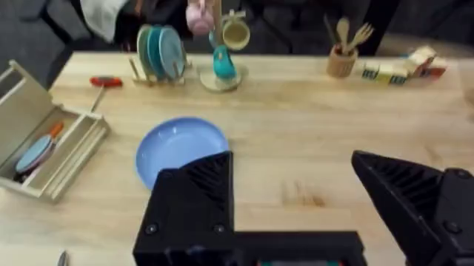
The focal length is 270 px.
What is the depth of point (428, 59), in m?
0.604
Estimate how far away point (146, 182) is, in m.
0.485
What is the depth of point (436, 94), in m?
0.611
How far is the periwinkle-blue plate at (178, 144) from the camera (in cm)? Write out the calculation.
Actual span ≈ 17.0 cm
Edges: (136, 166), (215, 126)
Span in the image = √((215 - 136)² + (166 - 126)²) = 89 px
Distance = focal length × actual span / span in the image = 270 × 17.0 / 89 = 51.6 cm
